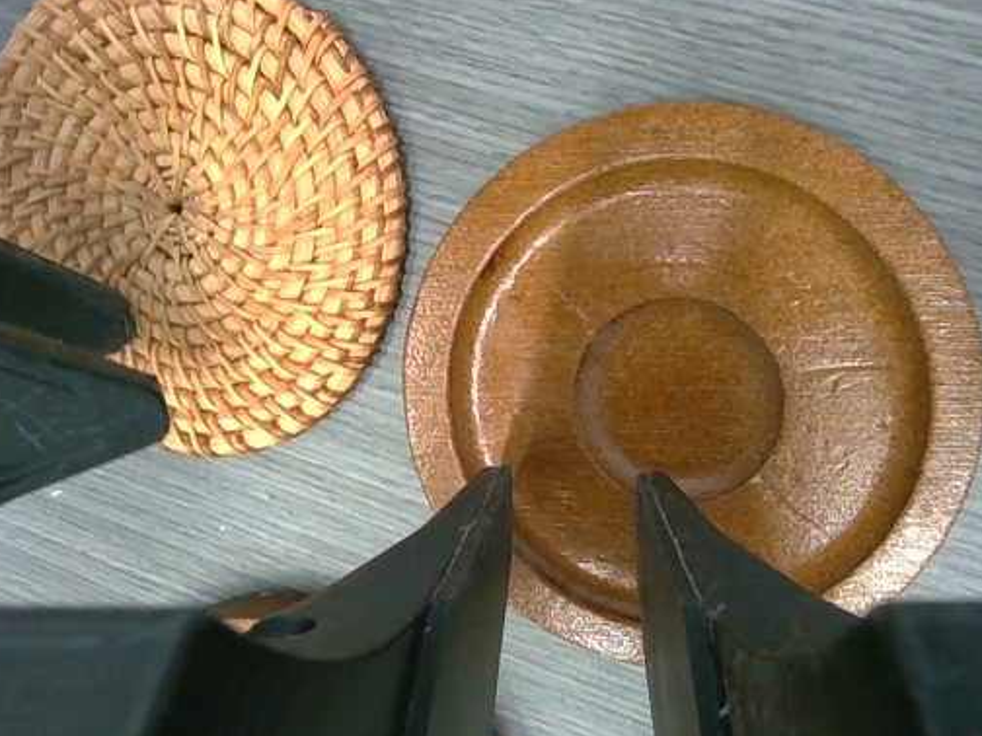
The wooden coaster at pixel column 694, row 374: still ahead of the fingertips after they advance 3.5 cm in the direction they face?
no
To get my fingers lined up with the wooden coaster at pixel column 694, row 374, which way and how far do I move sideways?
2.4 cm to the right
